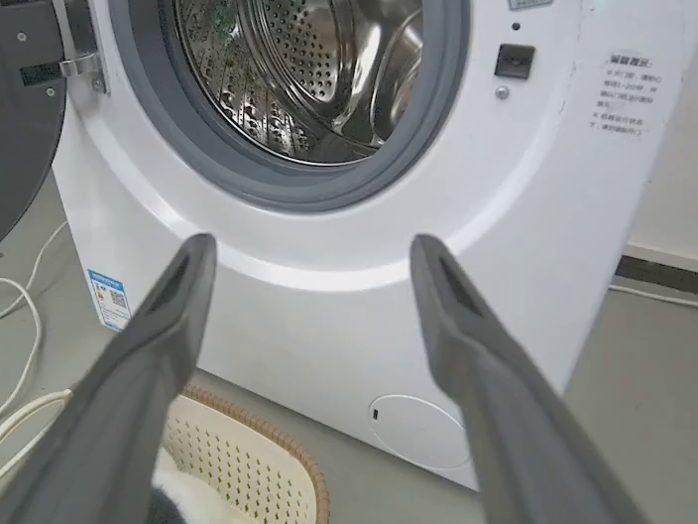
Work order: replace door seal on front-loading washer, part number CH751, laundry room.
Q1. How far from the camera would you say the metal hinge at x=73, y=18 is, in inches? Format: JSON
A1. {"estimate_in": 16.9}

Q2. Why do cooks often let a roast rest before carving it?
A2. Resting helps the meat hold on to its juices when it is cut.

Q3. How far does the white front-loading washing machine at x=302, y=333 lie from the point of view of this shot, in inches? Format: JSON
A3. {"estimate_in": 21.0}

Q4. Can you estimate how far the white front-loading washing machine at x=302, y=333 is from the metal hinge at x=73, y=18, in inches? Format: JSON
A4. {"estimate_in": 15.6}

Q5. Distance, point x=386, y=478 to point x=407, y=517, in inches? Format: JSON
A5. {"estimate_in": 1.9}

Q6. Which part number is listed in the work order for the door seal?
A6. The part number listed is CH751.

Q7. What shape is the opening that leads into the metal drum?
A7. Round

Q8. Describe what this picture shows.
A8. A gripper's two grey fingers point toward a white front-loading washing machine with its door open, with a cream basket on the floor below.

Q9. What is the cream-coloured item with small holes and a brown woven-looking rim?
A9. A laundry basket

